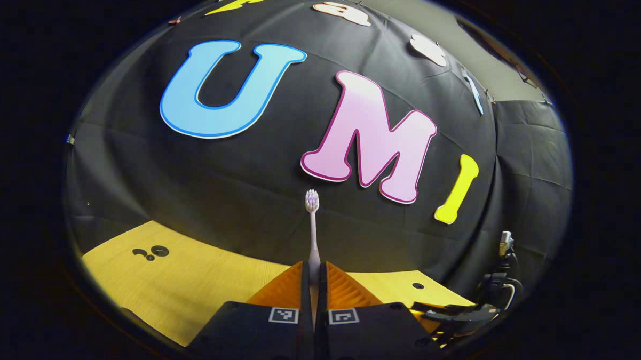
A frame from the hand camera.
Range to the spot at pixel [457, 150]? Answer: 42 centimeters
Range to the spot at pixel [180, 197]? Answer: 30 centimeters
Range to the spot at pixel [208, 168]? Answer: 30 centimeters
